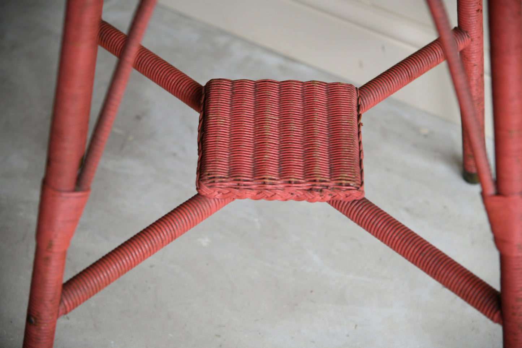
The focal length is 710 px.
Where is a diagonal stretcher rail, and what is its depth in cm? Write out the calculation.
Location: (137, 250)
Edge pixels: (60, 302), (232, 198)
Apparent size = sqrt((232 - 60)^2 + (302 - 198)^2) = 201 px
Physical size ≈ 22.0 cm
Depth = focal length * physical size / apparent size = 710 * 22.0 / 201 = 77.7 cm
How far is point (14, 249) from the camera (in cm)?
104.5
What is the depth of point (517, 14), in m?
0.64
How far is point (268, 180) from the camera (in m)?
0.77
